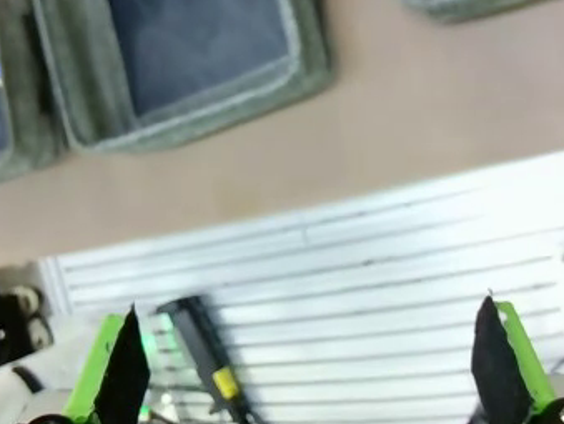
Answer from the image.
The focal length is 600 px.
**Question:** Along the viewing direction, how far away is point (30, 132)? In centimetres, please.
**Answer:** approximately 67.2 centimetres

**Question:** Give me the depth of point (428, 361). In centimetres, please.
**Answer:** approximately 71.2 centimetres

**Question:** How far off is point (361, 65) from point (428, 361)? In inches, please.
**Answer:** approximately 14.7 inches

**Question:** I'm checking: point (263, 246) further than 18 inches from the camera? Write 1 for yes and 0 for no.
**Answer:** 1

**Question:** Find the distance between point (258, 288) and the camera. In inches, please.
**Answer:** approximately 31.8 inches

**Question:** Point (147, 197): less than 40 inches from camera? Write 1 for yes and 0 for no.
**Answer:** 1

